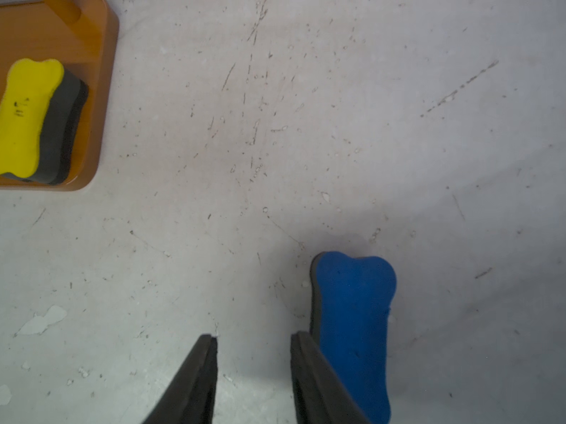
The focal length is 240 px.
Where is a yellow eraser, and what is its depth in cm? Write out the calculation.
Position in the image: (33, 81)
Endpoints: (6, 172), (38, 61)
Size in the image = √((38 − 6)² + (172 − 61)²) = 116 px
True size ≈ 6.6 cm
Depth = focal length × true size ÷ size in the image = 240 × 6.6 ÷ 116 = 13.7 cm
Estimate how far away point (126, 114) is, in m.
0.17
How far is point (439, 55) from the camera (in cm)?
14.7
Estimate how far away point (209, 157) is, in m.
0.16
